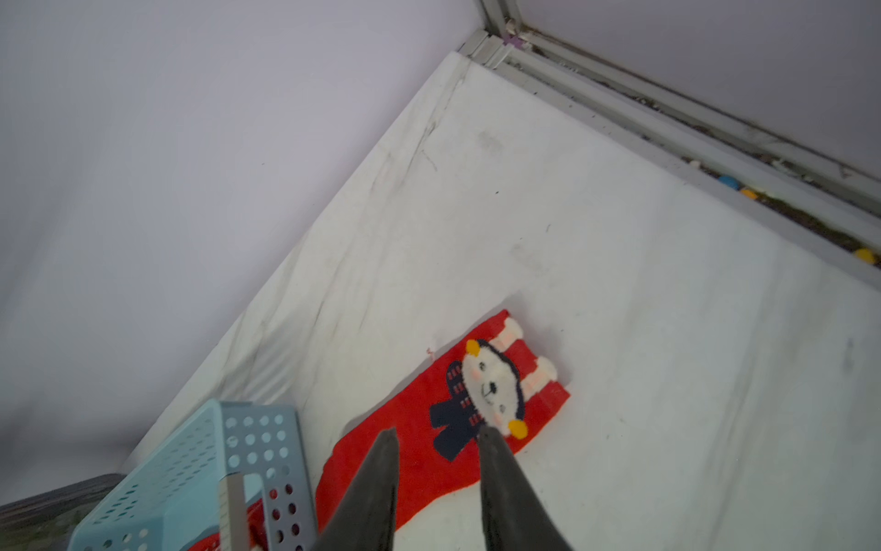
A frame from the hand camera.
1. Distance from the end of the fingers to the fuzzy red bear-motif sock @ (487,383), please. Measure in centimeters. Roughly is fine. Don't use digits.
Fourteen centimetres
